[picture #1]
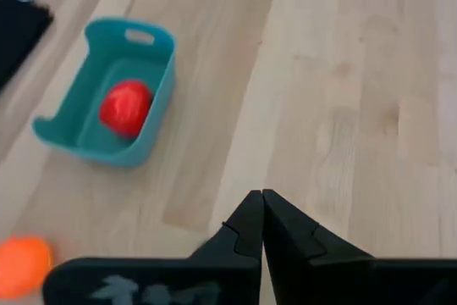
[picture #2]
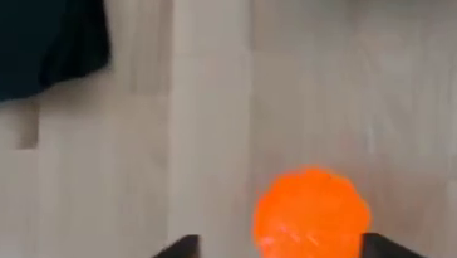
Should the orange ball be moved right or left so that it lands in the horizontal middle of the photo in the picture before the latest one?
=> right
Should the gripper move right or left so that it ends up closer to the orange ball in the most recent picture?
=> right
